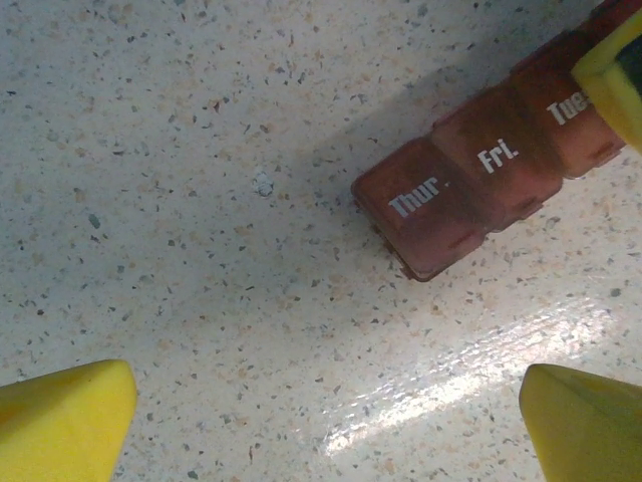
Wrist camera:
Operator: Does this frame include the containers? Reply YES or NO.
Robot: YES
